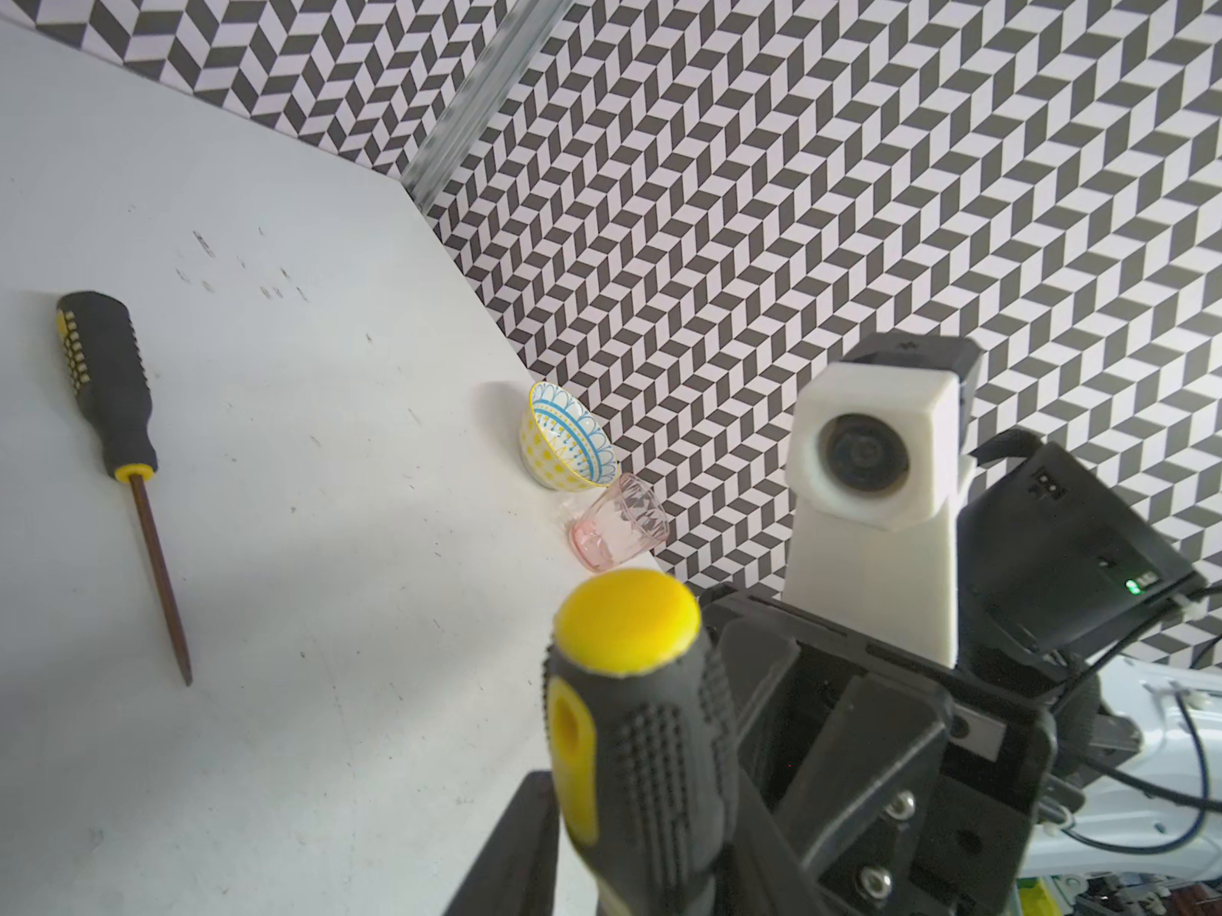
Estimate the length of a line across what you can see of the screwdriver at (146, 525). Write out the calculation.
True span ≈ 19.1 cm
Edges: (85, 291), (188, 685)
Span in the image = √((188 - 85)² + (685 - 291)²) = 407 px
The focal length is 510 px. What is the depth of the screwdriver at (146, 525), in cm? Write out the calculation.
Distance from the camera = focal length × true span / span in the image = 510 × 19.1 / 407 = 23.9 cm
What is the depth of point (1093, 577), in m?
0.17
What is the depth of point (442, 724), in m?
0.31
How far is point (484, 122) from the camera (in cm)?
65.2
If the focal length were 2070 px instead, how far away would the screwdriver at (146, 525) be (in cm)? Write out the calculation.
Distance from the camera = focal length × true span / span in the image = 2070 × 19.1 / 407 = 97.1 cm
